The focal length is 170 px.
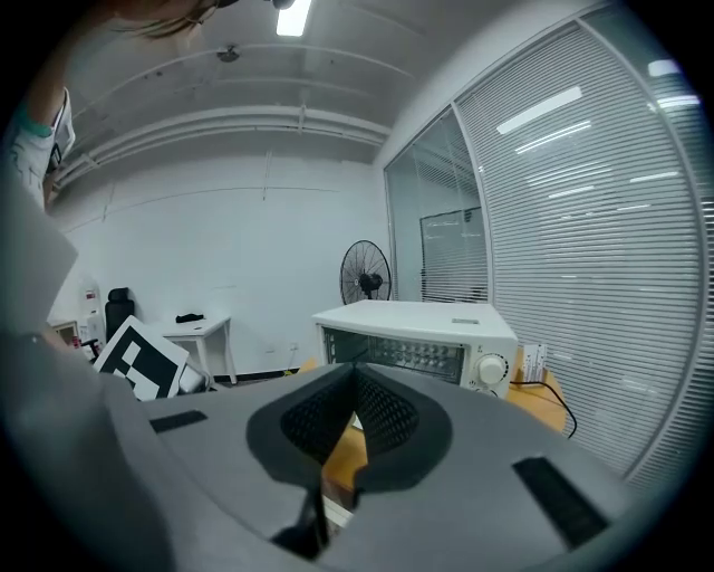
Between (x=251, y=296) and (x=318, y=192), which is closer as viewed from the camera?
(x=251, y=296)

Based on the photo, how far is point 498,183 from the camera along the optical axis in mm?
700

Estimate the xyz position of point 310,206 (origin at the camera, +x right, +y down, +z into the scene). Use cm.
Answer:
(-55.0, -86.0, 180.1)

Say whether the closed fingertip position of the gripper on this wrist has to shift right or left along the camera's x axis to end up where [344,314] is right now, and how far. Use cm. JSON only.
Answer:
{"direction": "left", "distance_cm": 2.9}

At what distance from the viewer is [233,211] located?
1510mm

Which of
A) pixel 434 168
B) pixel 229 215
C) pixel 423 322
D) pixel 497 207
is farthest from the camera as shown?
pixel 229 215

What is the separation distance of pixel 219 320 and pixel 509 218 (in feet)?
7.974

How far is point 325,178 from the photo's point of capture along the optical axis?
6.050 ft

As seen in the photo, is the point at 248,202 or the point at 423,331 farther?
the point at 248,202

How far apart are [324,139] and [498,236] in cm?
228.8

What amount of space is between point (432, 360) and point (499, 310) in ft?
2.053

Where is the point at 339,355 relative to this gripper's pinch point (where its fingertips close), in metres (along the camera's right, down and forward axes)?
(-0.047, 0.161, 0.349)

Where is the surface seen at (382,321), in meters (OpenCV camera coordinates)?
(0.048, 0.082, 0.336)

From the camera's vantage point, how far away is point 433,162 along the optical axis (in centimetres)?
114.2

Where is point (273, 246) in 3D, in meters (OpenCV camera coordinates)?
(-0.913, -0.374, 1.682)

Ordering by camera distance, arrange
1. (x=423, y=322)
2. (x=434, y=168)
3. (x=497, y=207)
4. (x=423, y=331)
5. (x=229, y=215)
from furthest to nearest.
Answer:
(x=229, y=215)
(x=434, y=168)
(x=497, y=207)
(x=423, y=322)
(x=423, y=331)

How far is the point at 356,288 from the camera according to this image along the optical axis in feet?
5.416

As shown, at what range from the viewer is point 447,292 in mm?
1194

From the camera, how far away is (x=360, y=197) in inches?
78.53

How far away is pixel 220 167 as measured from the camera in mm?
1400

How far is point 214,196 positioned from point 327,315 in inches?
82.76

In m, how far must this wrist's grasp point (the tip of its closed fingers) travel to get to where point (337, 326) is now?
0.271

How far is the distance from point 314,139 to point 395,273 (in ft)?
6.599

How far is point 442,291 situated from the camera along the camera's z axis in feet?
4.084

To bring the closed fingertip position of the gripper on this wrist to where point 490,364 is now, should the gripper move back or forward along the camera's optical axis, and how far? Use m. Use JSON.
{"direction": "forward", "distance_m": 0.090}

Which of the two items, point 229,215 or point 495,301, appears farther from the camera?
point 229,215

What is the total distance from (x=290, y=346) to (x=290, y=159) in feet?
7.276
